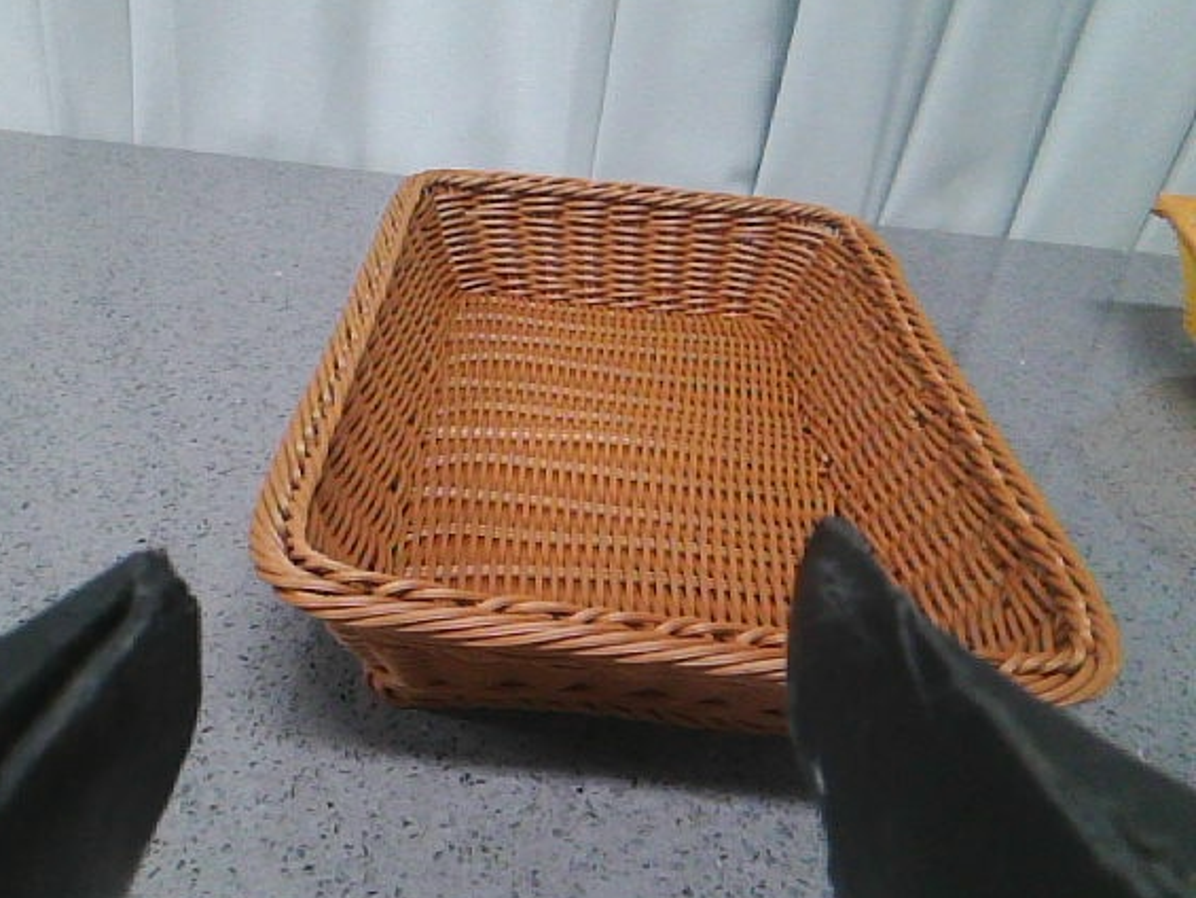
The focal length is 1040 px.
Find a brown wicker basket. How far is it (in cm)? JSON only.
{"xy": [591, 405], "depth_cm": 46.4}
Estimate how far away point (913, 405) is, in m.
0.41
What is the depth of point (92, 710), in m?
0.08
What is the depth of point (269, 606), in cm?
35.2
